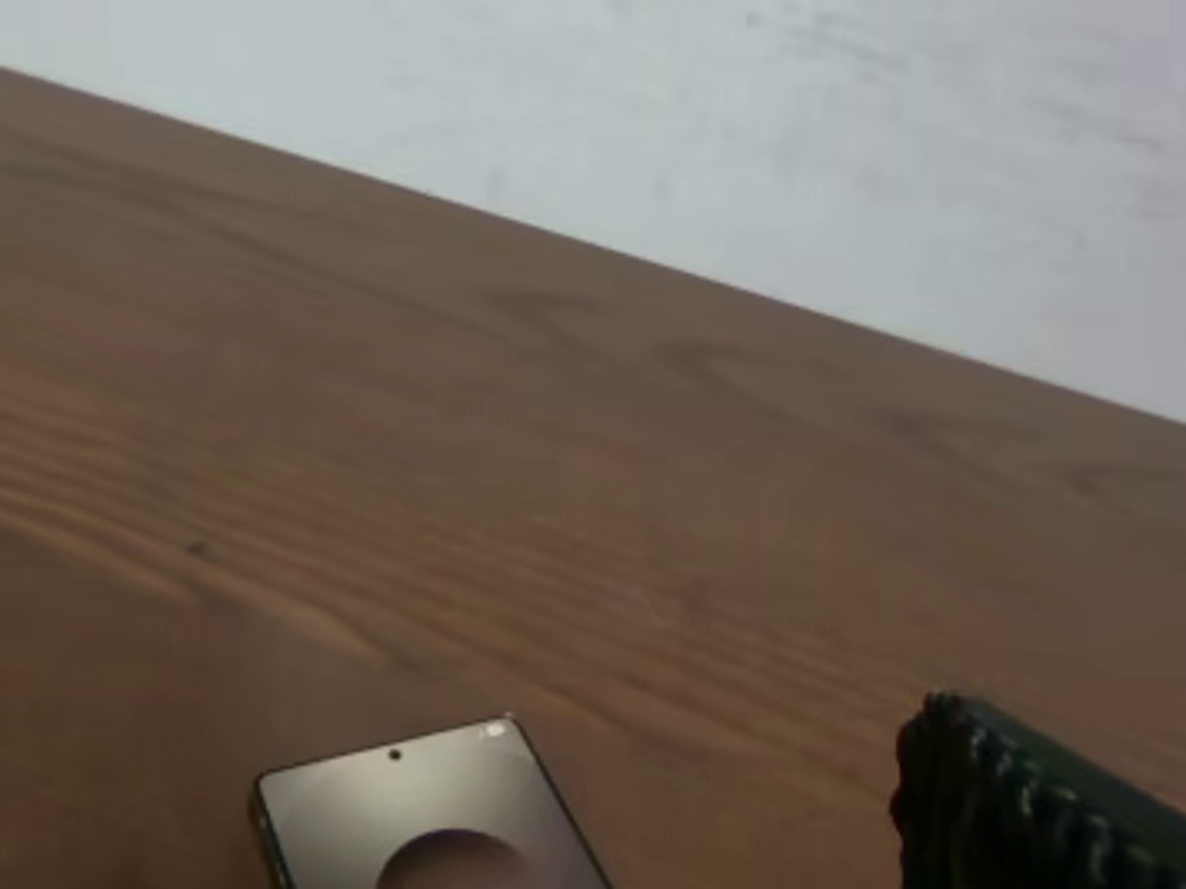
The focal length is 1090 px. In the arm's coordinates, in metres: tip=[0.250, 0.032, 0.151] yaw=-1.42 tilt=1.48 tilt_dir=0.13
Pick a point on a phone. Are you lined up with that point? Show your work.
Phone: at (438, 874)
Going straight down, the gripper lands: below the image
Gap right in the image ≈ 0.041 m
Gap up in the image ≈ 0.096 m
Image right, in the arm's axes = (cos(yaw), sin(yaw)) = (cos(-1.42), sin(-1.42)) = (0.150, -0.989)
Image up, in the arm's axes = (-sin(yaw), cos(yaw)) = (0.989, 0.150)
Move = gap right × image right + gap up × image up = 0.041 × (0.150, -0.989) + 0.096 × (0.989, 0.150) = (0.101, -0.026) m
Target = tip + move = (0.250, 0.032) + (0.101, -0.026) = (0.351, 0.006) m
Distance to move = √(0.101² + (-0.026)²) = 0.104 m
Lined up (within 0.02 m)? 0.104 ≥ 0.02, so no
